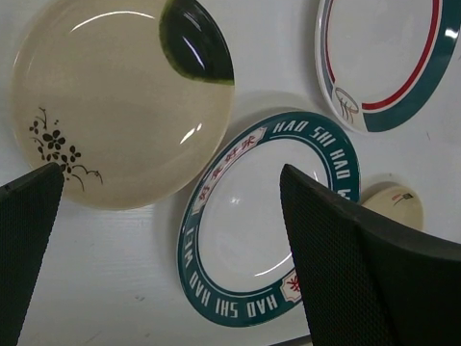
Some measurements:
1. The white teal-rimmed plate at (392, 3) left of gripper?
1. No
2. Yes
1
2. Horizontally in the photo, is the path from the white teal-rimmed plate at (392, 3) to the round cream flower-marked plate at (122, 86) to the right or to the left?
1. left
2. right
1
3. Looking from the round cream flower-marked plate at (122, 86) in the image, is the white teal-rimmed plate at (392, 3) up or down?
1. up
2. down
1
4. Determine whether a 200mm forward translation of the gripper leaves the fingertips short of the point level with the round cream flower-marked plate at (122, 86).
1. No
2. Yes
1
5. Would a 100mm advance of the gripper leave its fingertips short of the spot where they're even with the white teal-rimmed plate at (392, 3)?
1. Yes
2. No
1
